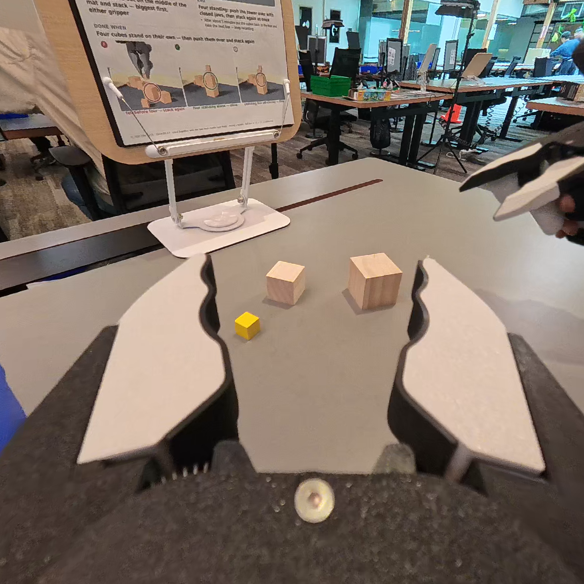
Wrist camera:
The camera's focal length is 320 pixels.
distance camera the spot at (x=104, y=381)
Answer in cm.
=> 7.6 cm.
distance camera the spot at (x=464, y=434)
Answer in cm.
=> 6.1 cm.
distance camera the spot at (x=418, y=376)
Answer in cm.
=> 7.3 cm.
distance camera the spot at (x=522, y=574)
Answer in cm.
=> 4.2 cm.
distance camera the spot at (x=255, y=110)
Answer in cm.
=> 51.4 cm.
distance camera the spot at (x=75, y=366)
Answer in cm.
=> 8.0 cm.
